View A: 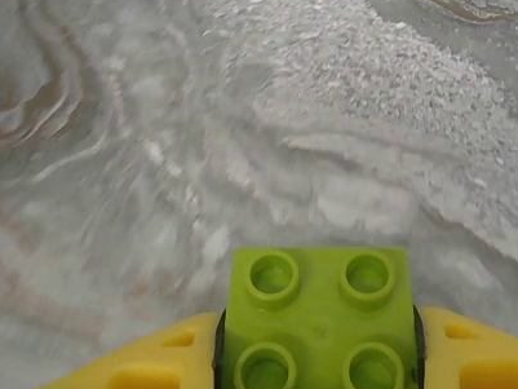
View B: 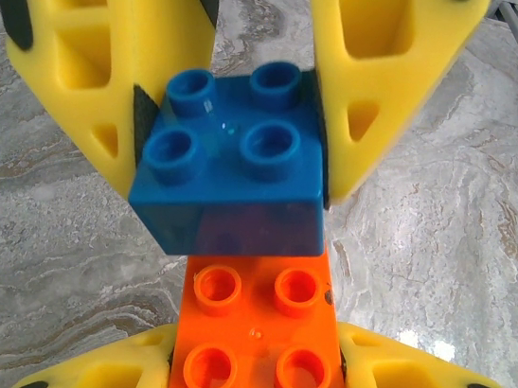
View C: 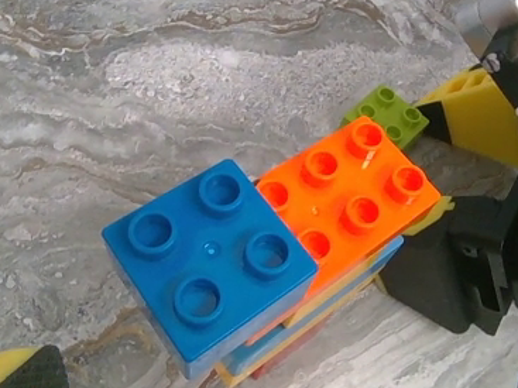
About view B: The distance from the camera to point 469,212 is 0.261 metres.
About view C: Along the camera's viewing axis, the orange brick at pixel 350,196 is 0.142 metres out.
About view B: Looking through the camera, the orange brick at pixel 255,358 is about 0.067 metres away.
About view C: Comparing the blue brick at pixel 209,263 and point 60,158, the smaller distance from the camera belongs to the blue brick at pixel 209,263.
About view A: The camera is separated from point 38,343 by 0.114 metres.
